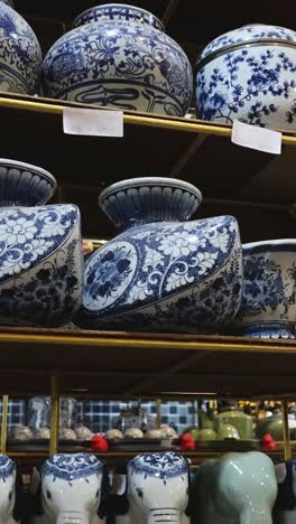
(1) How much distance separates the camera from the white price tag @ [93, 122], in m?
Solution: 1.627
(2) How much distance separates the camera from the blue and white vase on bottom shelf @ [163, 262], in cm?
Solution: 158.5
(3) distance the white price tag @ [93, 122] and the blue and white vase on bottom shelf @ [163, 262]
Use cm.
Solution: 23.7
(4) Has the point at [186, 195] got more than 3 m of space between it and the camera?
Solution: No
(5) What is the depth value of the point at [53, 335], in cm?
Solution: 148.7
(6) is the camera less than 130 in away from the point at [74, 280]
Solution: Yes
